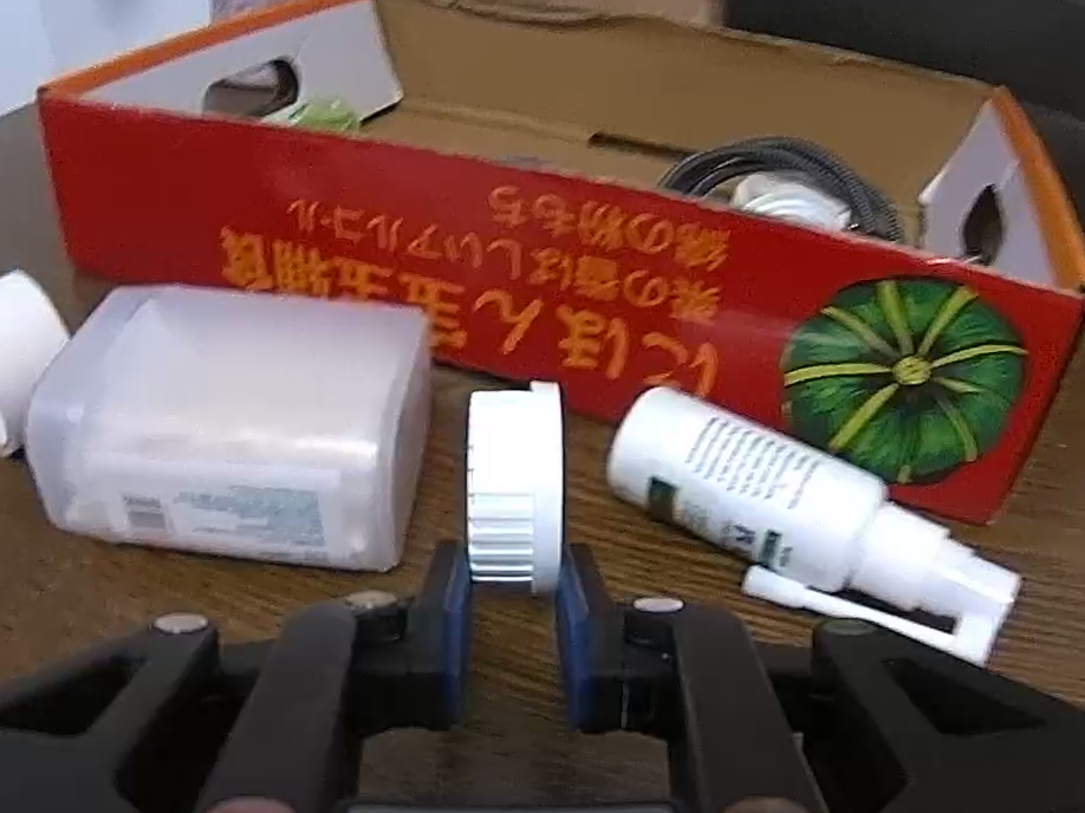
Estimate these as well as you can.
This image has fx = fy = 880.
**Question:** Suppose the lens faces south horizontally: is the plastic container at (205,422) more to the west or east of the image centre?
**Answer:** East.

**Question:** Would a small pan to the left move the white bottle at (816,524) closer to the edge of the picture?
**Answer:** Yes.

**Question:** To look directly at the white bottle at (816,524), should a person sharing the camera's viewpoint turn left or right?
**Answer:** Right.

